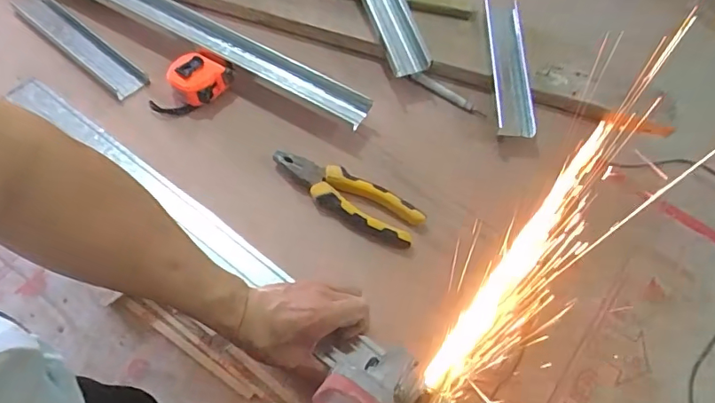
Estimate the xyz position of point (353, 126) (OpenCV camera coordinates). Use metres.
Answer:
(-0.005, -0.094, 0.630)

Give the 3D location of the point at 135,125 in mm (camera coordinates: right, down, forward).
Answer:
(-283, -97, 642)

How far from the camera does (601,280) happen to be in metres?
1.365

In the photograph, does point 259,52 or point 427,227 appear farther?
point 259,52

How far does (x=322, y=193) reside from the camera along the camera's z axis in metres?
0.595

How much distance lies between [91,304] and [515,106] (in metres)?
1.090

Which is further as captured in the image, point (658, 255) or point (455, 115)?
point (658, 255)

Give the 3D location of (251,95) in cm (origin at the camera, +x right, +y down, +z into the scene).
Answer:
(-14.0, -14.0, 66.7)

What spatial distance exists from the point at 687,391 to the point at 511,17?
1.101 m

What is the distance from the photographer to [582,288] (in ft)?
4.412

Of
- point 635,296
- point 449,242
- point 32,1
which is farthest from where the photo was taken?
point 635,296

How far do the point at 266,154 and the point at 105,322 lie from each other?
2.782 feet

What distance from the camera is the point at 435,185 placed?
635mm

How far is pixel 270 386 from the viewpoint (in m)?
1.182

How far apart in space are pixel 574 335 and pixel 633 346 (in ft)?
0.574

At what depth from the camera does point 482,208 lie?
61.7cm

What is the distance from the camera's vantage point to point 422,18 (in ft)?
2.445

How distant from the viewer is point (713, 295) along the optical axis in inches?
55.51

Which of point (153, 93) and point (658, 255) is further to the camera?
point (658, 255)

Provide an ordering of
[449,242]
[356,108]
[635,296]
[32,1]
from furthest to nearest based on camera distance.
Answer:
[635,296] → [32,1] → [356,108] → [449,242]

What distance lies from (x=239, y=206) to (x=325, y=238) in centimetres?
11.3

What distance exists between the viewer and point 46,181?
31.5 centimetres

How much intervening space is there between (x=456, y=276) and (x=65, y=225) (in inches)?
14.91
